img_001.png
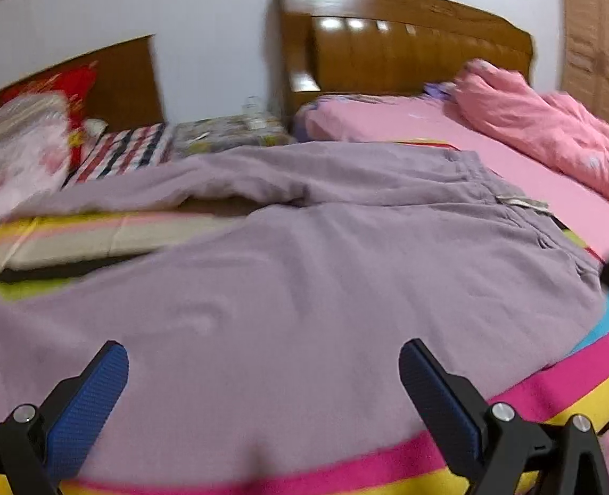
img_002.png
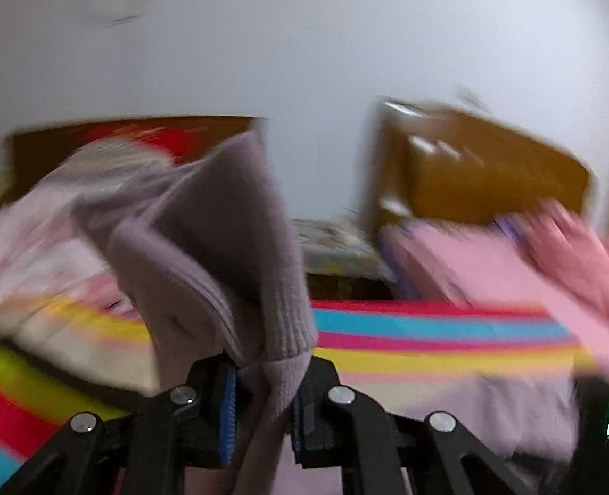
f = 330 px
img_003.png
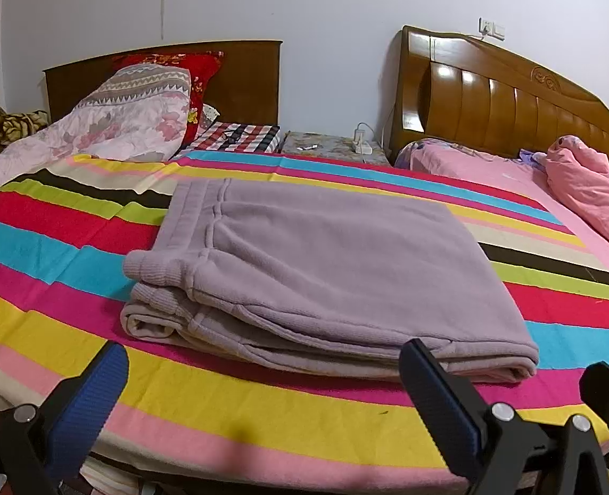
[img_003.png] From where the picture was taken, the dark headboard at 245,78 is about 58.3 inches away.
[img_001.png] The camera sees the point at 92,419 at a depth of 2.8 inches.
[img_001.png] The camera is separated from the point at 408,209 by 14.8 inches.
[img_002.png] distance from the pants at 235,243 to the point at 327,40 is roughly 63.1 inches
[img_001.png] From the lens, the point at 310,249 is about 12.7 inches away.
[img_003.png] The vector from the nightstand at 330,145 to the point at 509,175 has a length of 32.3 inches.
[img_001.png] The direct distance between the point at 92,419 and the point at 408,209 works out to 14.5 inches.
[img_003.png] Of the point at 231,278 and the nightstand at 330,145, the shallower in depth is the point at 231,278.
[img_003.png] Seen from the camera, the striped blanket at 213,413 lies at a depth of 6.5 inches.
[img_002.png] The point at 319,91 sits 56.4 inches from the camera.
